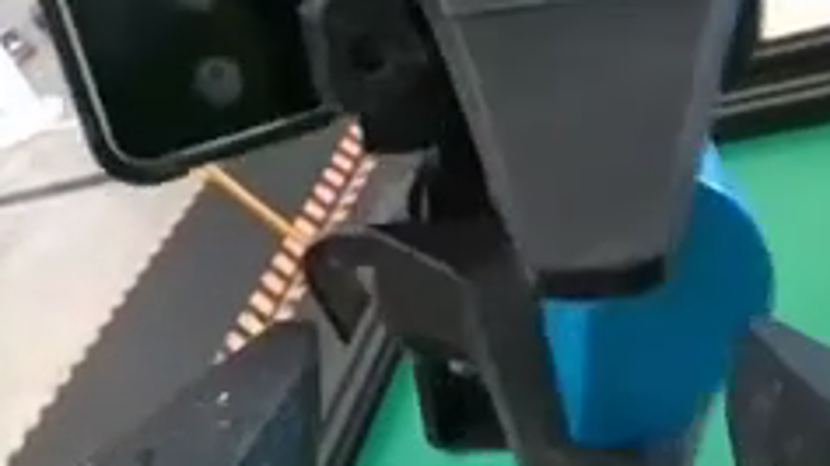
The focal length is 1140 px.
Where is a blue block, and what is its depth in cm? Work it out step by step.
Location: (667, 331)
Edge pixels: (565, 412), (758, 228)
Apparent size = √((758 − 565)² + (412 − 228)²) = 267 px
Real size ≈ 3.1 cm
Distance = focal length × real size / apparent size = 1140 × 3.1 / 267 = 13.2 cm
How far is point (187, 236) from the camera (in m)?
2.766
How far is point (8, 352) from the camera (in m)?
2.684
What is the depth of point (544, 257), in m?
0.102
